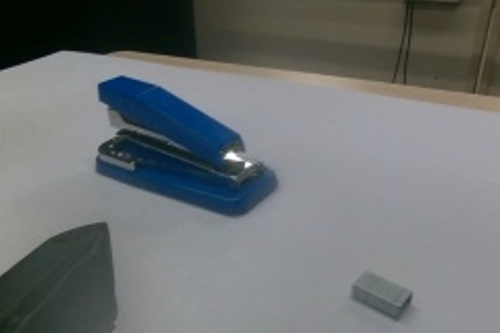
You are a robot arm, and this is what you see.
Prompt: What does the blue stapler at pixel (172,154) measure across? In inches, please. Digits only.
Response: 2.3

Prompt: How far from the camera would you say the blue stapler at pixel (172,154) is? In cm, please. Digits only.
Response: 29.0

